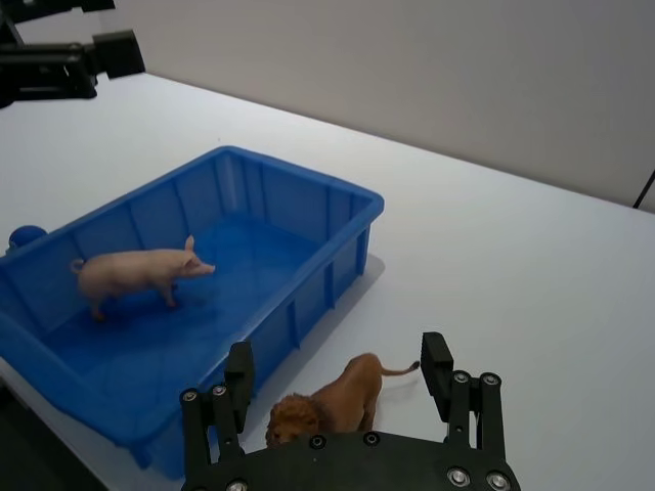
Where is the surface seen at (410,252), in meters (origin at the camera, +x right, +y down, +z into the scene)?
(0.081, 0.006, 0.386)

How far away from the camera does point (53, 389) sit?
0.191 metres

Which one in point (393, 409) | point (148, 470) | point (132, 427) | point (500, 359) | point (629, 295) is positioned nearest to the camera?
point (132, 427)

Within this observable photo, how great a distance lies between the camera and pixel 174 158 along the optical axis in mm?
537

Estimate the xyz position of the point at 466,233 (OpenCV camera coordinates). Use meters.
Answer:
(0.142, -0.013, 0.409)

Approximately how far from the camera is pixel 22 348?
0.684ft

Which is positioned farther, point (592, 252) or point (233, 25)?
point (233, 25)

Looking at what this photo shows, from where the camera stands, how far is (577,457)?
0.781ft

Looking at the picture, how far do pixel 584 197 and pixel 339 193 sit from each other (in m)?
0.309

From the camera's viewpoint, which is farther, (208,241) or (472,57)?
(472,57)

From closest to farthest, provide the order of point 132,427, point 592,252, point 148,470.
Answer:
point 132,427 < point 148,470 < point 592,252

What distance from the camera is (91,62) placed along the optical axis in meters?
0.190

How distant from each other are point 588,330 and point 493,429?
234 millimetres

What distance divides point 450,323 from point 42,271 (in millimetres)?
302

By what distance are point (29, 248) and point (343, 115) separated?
45.9 cm

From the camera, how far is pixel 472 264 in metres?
0.373

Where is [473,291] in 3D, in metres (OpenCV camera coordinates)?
(0.127, 0.039, 0.346)

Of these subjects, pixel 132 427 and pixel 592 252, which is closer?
pixel 132 427

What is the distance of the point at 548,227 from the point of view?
41.6cm

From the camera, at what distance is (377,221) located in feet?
1.394

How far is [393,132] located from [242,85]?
0.955ft

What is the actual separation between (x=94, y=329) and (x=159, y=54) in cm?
66.5

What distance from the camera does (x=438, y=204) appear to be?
1.476 ft
